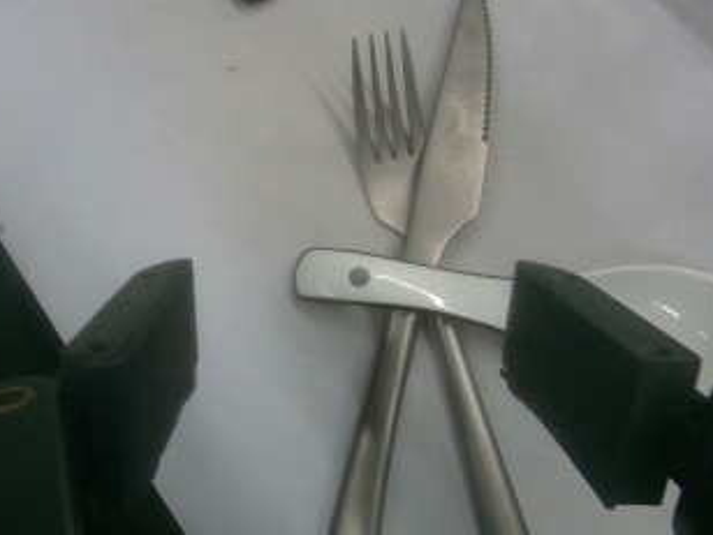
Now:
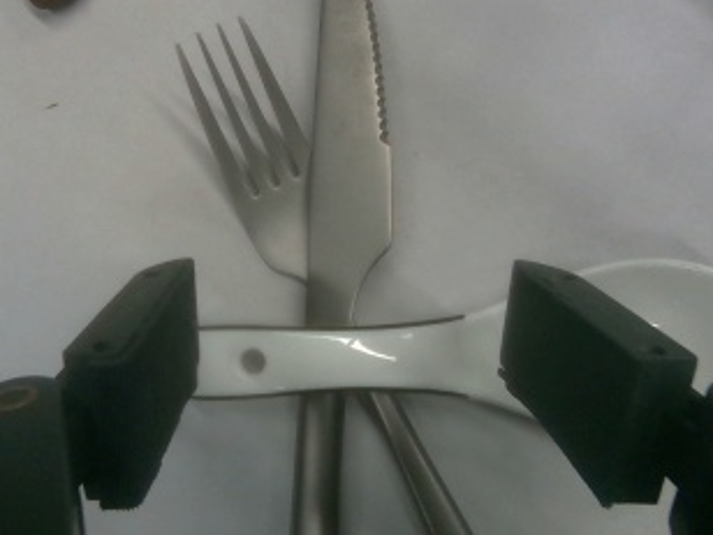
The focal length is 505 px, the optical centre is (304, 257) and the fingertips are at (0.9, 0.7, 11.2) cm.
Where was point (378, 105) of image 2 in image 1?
[484, 114]
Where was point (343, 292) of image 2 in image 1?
[430, 249]
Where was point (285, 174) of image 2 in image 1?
[402, 152]
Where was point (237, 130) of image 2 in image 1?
[376, 113]
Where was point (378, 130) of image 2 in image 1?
[481, 132]
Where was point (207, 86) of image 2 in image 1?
[366, 76]
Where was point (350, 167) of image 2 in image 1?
[455, 155]
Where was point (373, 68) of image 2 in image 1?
[485, 88]
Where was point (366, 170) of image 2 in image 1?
[467, 159]
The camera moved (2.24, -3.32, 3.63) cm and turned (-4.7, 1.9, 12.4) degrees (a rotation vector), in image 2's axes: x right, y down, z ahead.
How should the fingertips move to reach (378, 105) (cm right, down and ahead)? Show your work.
In image 1: (484, 114)
Lens distortion: small
Without the rotation = (484, 114) rotated by (4.7, -1.9, -12.4) degrees = (431, 35)
Parallax in y = 35 - 105 = -70 px
Pixels from centre = 35 - 257 = -222 px
Depth = (focal length × move down - pixels from centre × move ahead) / parallax = (505 × (-3.32) - (-222) × 3.63) / (-70) = (-1676.6 - (-805.86)) / (-70) = -870.74 / (-70) = 12.4 cm
Right of the camera = (x - centre x) × depth / focal length = (378 - 304) × 12.4 / 505 = 1.8 cm
Down from the camera = (y - centre y) × depth / focal length = (105 - 257) × 12.4 / 505 = -3.7 cm
Offset = (right, down, depth) - fingertips = (1.8, -3.7, 12.4) - (0.9, 0.7, 11.2) = (0.9, -4.4, 1.2) cm
Between the fingers? no
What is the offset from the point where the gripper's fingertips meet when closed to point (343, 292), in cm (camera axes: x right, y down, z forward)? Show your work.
In image 1: (430, 249)
Lens distortion: small
Without the rotation = (430, 249) rotated by (4.7, -1.9, -12.4) degrees = (404, 183)
Parallax in y = 183 - 292 = -109 px
Pixels from centre = 183 - 257 = -74 px
Depth = (focal length × move down - pixels from centre × move ahead) / parallax = (505 × (-3.32) - (-74) × 3.63) / (-109) = (-1676.6 - (-268.62)) / (-109) = -1407.98 / (-109) = 12.9 cm
Right of the camera = (x - centre x) × depth / focal length = (343 - 304) × 12.9 / 505 = 1.0 cm
Down from the camera = (y - centre y) × depth / focal length = (292 - 257) × 12.9 / 505 = 0.9 cm
Offset = (right, down, depth) - fingertips = (1.0, 0.9, 12.9) - (0.9, 0.7, 11.2) = (0.1, 0.2, 1.7) cm
Between the fingers? no
